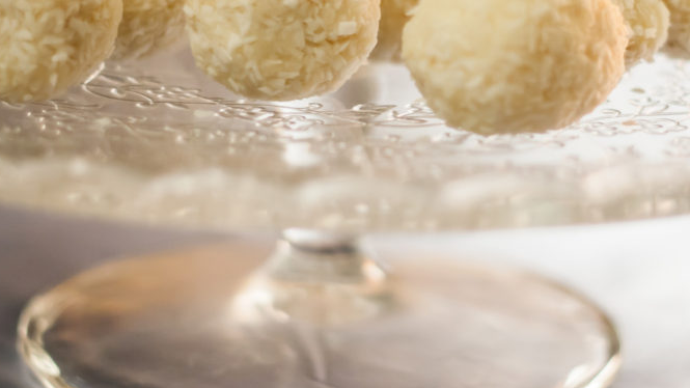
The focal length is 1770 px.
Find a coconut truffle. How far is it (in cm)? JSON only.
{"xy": [517, 44], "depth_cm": 29.1}
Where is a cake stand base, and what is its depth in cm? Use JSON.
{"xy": [320, 348], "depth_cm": 34.8}
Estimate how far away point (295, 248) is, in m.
0.371
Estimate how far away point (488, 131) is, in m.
0.298
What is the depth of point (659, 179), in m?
0.280
